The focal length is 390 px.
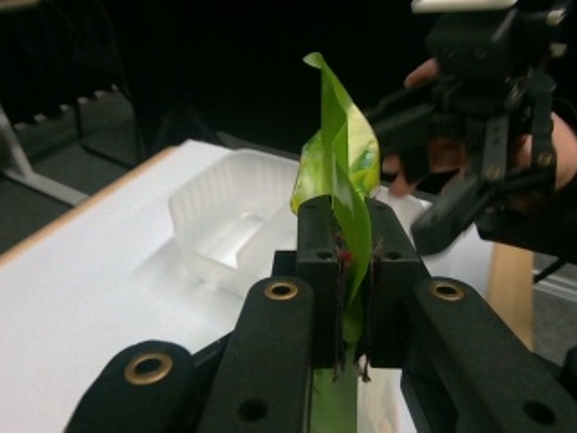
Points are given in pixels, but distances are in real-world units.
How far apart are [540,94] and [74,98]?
90.35 inches

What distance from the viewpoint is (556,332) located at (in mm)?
1086

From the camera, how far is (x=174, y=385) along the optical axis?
0.169 ft

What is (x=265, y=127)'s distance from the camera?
132.3 cm

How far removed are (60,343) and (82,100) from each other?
223.7 centimetres

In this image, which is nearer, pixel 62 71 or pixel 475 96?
pixel 475 96

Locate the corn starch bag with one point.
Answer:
(338, 163)

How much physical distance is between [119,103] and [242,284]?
7.376 ft

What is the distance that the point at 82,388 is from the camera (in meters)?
0.34

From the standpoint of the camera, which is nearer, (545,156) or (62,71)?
(545,156)

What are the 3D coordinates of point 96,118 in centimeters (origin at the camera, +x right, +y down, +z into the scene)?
(-104.2, -53.5, 216.5)

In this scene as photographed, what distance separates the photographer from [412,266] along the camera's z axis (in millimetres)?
73

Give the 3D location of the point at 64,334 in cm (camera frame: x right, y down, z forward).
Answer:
(-21.5, 11.4, 38.3)

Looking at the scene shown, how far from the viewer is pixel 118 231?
1.646 feet

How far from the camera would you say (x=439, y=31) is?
211mm

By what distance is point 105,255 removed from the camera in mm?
467

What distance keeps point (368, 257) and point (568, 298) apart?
56.04 inches

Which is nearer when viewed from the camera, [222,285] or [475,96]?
[475,96]
